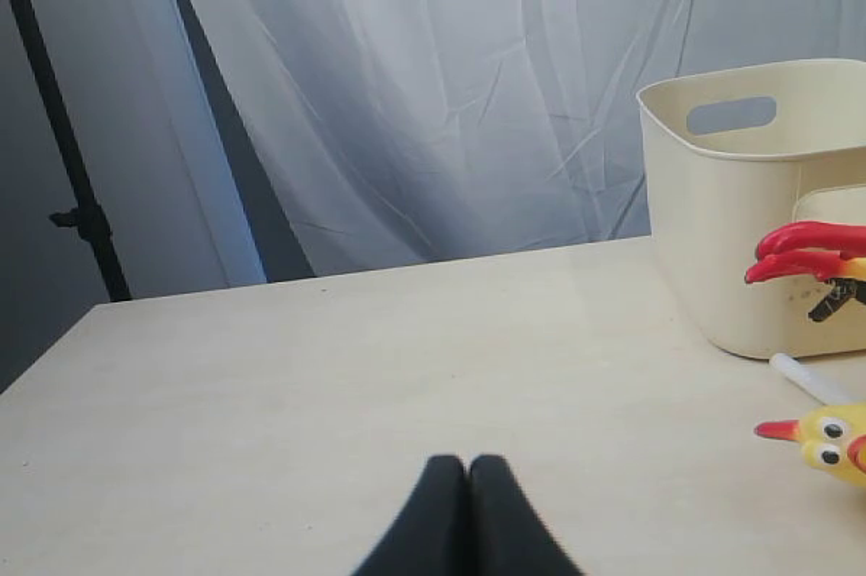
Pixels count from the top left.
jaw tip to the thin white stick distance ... 383 millimeters
